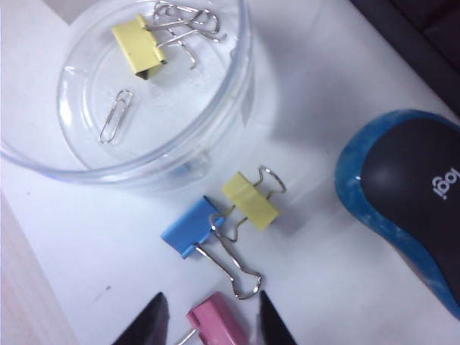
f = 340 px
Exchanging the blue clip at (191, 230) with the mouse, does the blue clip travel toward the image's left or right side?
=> right
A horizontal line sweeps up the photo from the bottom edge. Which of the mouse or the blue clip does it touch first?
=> the blue clip
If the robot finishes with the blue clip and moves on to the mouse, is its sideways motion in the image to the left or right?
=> right
